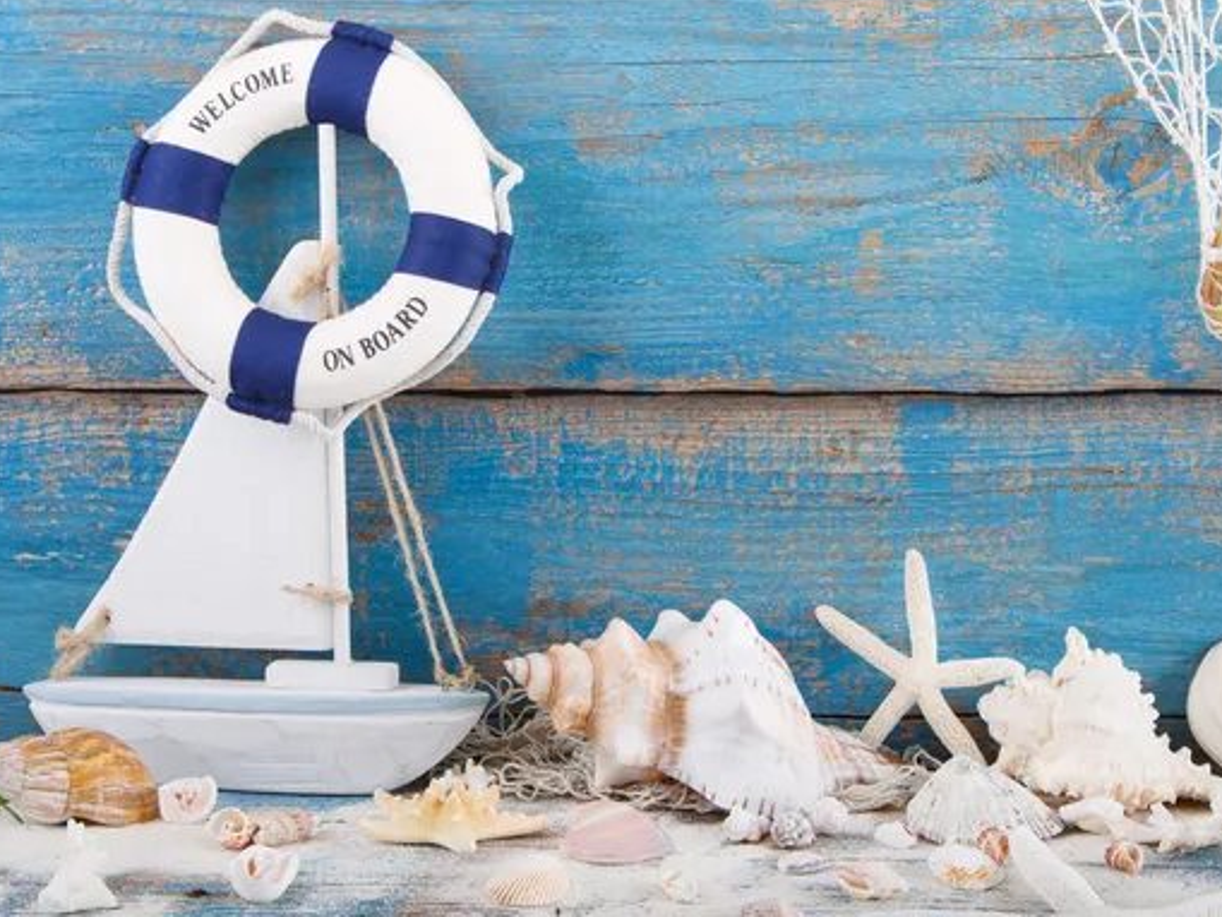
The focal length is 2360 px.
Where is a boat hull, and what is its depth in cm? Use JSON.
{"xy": [265, 730], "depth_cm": 88.9}
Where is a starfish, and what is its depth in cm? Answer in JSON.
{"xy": [918, 666], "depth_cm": 92.4}
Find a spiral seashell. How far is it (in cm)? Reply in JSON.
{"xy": [70, 778], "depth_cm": 84.8}
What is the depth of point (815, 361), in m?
0.96
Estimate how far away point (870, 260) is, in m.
0.96
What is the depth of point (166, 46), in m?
0.95
